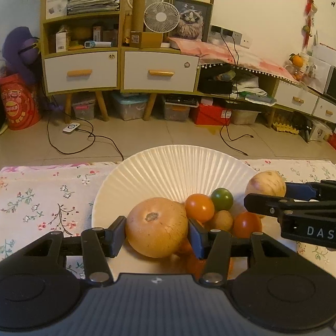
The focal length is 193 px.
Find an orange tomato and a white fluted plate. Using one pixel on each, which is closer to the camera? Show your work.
Orange tomato: at (199, 207), depth ≈ 19.0 cm
White fluted plate: at (170, 168), depth ≈ 23.4 cm
Compare the depths: 19.0 < 23.4
Closer: orange tomato
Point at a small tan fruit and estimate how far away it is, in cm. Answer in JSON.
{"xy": [222, 220], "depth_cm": 18.4}
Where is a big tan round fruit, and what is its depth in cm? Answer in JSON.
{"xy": [157, 227], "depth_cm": 12.8}
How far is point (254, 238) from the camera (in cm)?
8.6
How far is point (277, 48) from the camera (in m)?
0.956
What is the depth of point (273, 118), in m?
1.163
